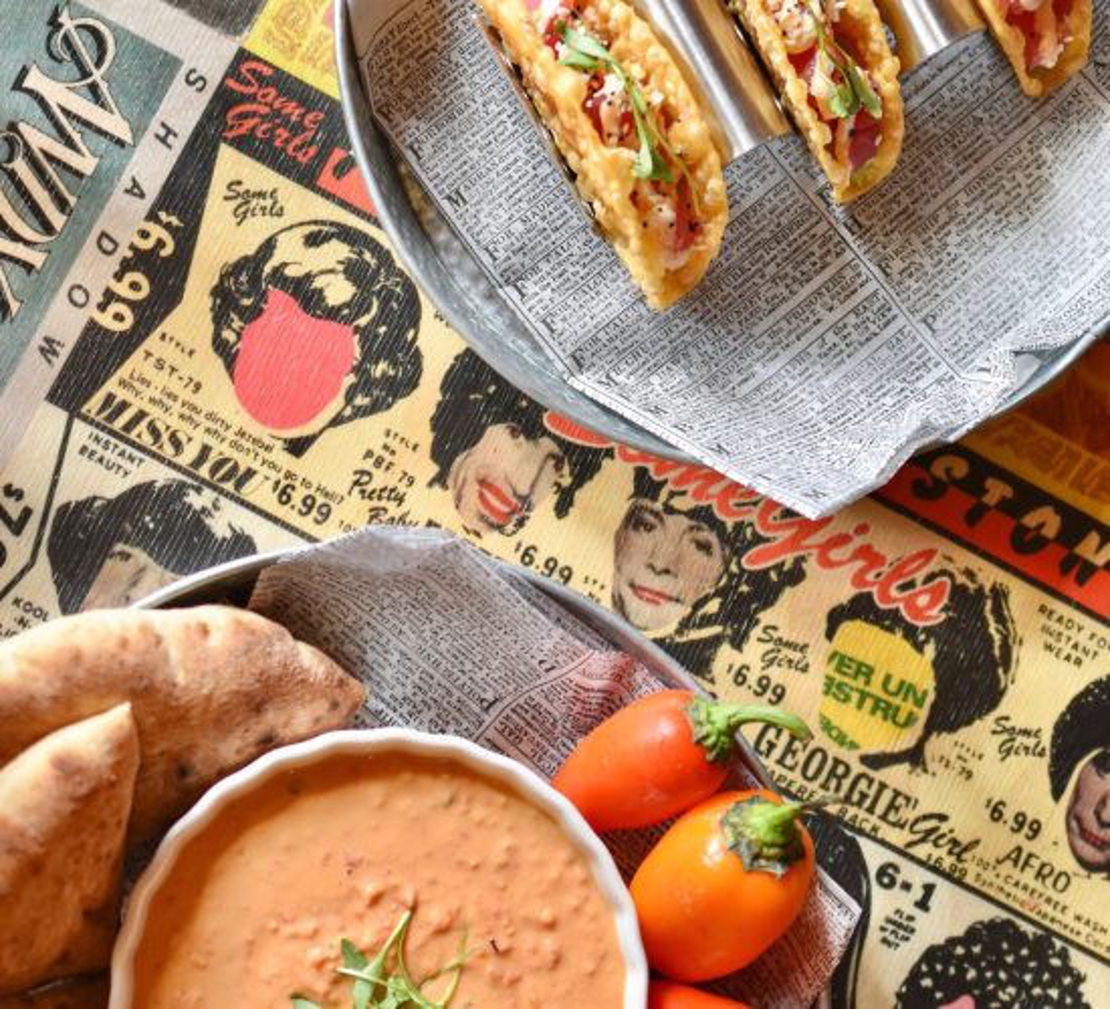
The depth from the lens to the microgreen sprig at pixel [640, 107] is 67.3 centimetres.
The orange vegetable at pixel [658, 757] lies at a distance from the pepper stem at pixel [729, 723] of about 1.9 centimetres.
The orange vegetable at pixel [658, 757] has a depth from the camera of 63.2 centimetres.
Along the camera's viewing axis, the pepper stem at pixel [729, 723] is 63.2 centimetres out.
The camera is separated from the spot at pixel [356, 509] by 69.4 centimetres.
